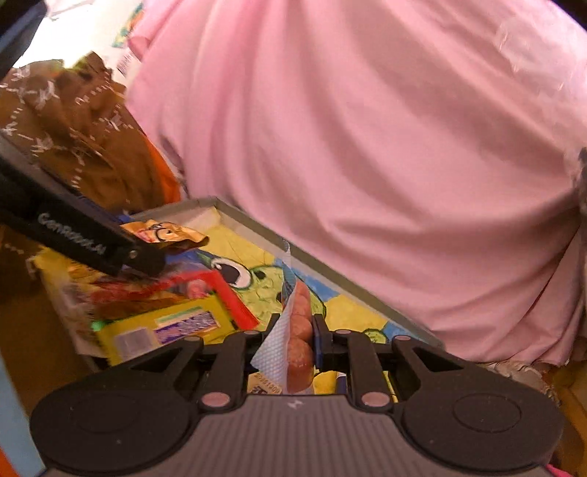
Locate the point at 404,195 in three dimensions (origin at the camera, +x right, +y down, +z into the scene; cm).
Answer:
(12.4, -7.0, 29.4)

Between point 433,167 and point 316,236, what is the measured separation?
0.170 metres

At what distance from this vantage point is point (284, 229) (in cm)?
34.0

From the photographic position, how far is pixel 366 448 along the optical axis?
4.0cm

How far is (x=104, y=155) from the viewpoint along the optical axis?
0.718 feet

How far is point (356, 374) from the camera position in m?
0.067

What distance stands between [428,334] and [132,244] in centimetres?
30.6

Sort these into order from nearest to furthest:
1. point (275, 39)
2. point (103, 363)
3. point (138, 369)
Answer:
point (138, 369), point (103, 363), point (275, 39)

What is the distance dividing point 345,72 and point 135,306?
36.0cm

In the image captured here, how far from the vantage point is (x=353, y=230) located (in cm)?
31.2

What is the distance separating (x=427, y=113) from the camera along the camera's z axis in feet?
0.975

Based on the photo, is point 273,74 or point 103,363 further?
point 273,74

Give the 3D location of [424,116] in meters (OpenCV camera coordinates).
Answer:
(0.169, -0.183, 0.299)

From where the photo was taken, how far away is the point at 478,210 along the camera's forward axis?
275 mm

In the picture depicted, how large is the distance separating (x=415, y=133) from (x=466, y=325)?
250 millimetres

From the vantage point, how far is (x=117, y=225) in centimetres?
10.1

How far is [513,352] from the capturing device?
10.47 inches

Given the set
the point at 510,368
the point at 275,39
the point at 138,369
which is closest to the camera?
the point at 138,369

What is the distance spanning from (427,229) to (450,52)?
0.269 m

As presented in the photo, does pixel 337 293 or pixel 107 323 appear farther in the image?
pixel 337 293

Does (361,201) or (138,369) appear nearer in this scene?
(138,369)

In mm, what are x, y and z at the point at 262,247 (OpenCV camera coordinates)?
(-44, -10, 342)

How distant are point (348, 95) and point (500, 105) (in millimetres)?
218
